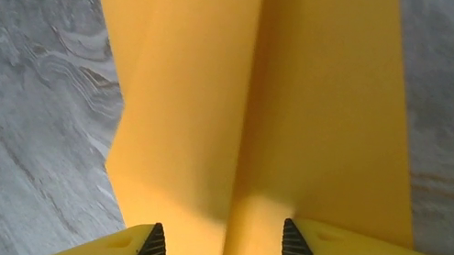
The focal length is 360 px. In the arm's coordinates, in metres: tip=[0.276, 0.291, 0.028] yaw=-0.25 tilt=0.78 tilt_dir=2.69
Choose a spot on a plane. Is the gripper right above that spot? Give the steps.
Plane: at (292, 65)
Where the gripper would land: (242, 224)
Gap right in the image ≈ 0.013 m
Gap up in the image ≈ 0.046 m
Image right, in the arm's axes = (cos(yaw), sin(yaw)) = (cos(-0.25), sin(-0.25)) = (0.969, -0.247)
Image up, in the arm's axes = (-sin(yaw), cos(yaw)) = (0.247, 0.969)
Move = gap right × image right + gap up × image up = 0.013 × (0.969, -0.247) + 0.046 × (0.247, 0.969) = (0.024, 0.041) m
Target = tip + move = (0.276, 0.291) + (0.024, 0.041) = (0.300, 0.332) m
Length of the move = √(0.024² + 0.041²) = 0.048 m
Lined up (within 0.02 m)? 0.048 ≥ 0.02, so no
